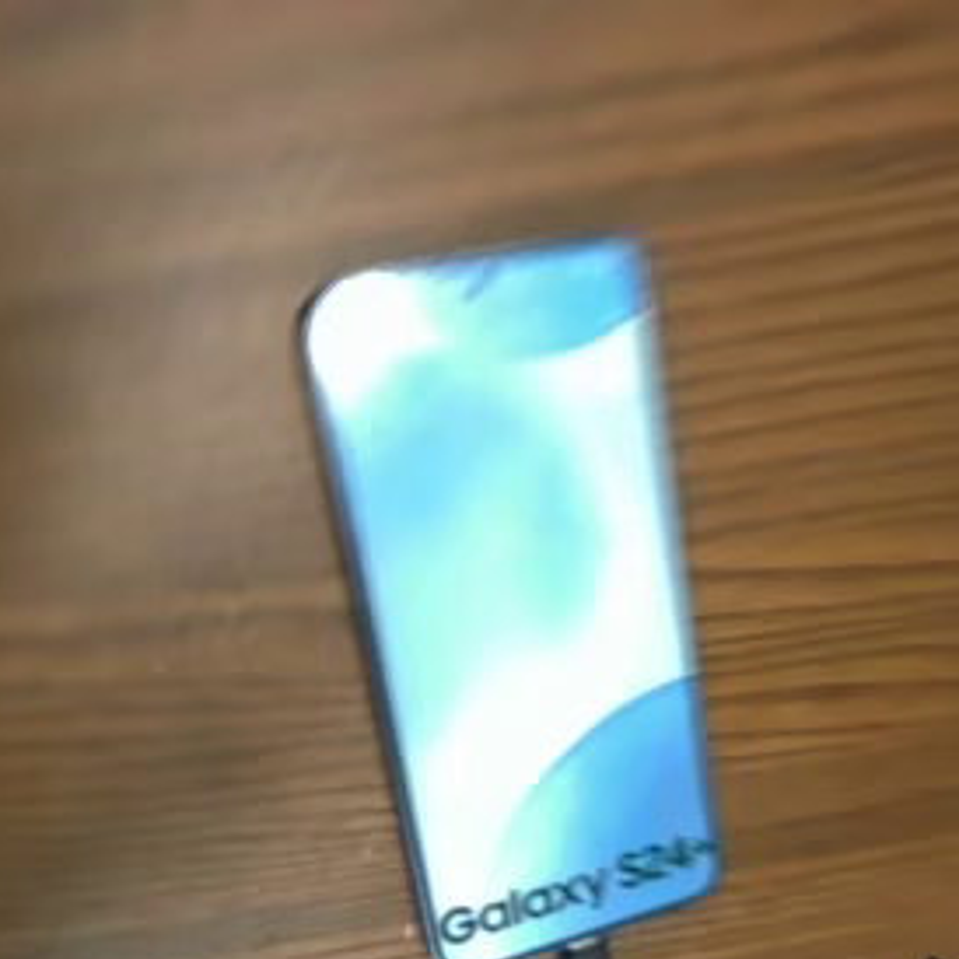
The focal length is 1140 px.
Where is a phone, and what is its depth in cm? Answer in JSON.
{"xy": [477, 351], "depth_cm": 23.9}
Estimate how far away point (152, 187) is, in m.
0.224
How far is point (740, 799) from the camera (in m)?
0.287
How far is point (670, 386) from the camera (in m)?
0.262
